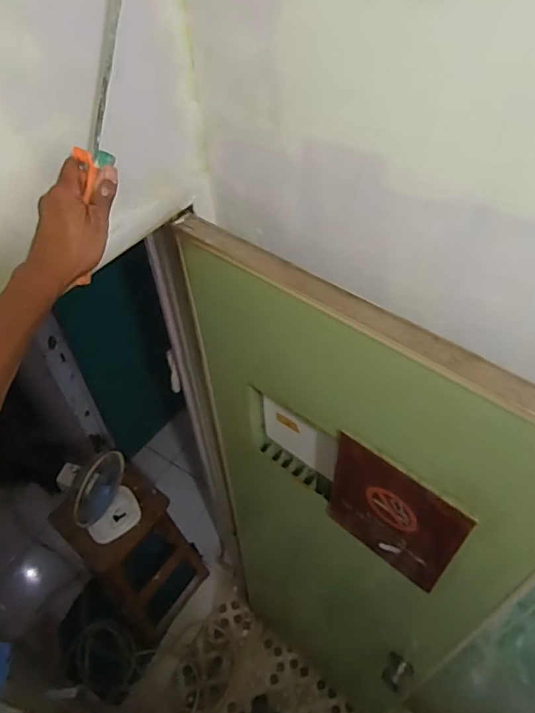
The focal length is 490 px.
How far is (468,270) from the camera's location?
0.564 metres

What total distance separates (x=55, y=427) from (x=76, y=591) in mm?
824

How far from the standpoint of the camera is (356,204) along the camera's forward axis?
60.1 centimetres

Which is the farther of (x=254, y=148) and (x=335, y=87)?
(x=254, y=148)

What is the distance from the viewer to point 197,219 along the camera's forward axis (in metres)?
0.704

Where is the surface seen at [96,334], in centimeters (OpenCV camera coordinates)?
(-87.4, -11.9, 251.4)

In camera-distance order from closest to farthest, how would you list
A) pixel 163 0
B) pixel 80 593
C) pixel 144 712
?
pixel 163 0 < pixel 144 712 < pixel 80 593

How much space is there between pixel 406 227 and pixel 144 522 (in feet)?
4.777

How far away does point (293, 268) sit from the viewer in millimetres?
626

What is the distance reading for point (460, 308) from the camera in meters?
0.602

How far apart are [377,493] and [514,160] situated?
51.4 centimetres

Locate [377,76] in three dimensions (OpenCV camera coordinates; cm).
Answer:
(11.5, -29.2, 49.1)

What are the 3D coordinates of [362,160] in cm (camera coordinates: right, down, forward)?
(11.2, -23.1, 56.0)

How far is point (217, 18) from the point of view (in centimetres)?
54.3

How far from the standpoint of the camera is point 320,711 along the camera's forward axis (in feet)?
6.875

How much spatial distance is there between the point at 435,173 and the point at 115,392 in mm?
2425

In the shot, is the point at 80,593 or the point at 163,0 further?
the point at 80,593

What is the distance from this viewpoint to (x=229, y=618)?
2225 millimetres

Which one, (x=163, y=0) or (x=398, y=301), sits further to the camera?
(x=398, y=301)

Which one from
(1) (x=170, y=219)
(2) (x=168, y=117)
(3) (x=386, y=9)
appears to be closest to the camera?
(3) (x=386, y=9)

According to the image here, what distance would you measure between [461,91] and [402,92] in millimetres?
60

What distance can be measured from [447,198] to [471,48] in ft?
0.479

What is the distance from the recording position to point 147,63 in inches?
21.03
